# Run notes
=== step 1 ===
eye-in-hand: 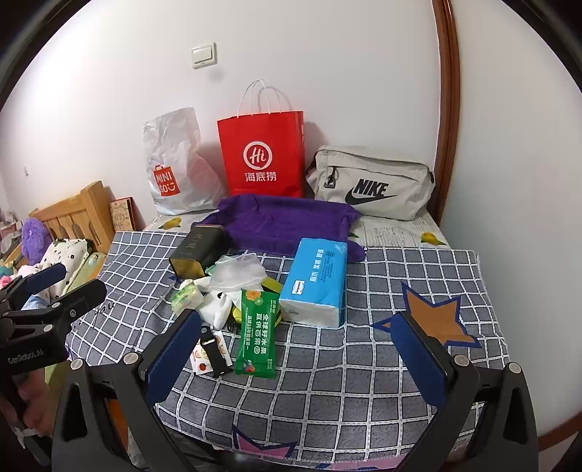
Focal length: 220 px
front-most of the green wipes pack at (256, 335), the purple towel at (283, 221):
the green wipes pack
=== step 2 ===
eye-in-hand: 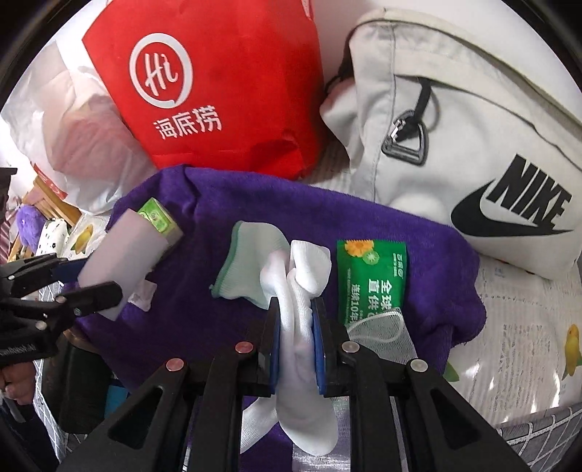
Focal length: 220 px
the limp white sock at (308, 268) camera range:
124 millimetres
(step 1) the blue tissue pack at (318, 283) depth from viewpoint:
329 millimetres
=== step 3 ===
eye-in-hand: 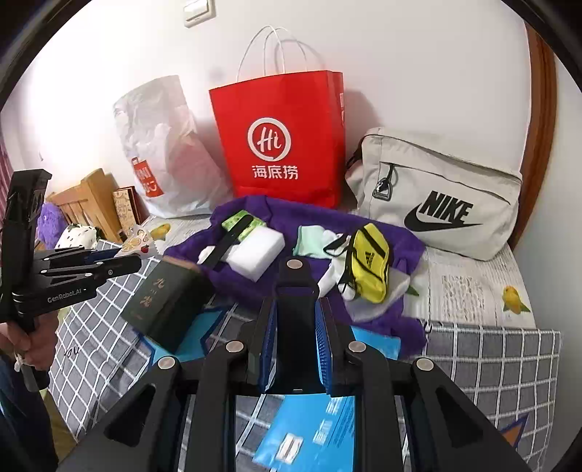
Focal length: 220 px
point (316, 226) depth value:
384 millimetres
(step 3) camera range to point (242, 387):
64 millimetres
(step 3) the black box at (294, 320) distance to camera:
114 millimetres
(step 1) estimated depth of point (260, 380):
265 millimetres
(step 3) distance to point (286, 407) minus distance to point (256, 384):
92 millimetres
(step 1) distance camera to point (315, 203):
609 millimetres
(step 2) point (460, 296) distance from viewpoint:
112 millimetres
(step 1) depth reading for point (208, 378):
262 millimetres
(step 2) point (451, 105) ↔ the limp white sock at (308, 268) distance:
144 millimetres
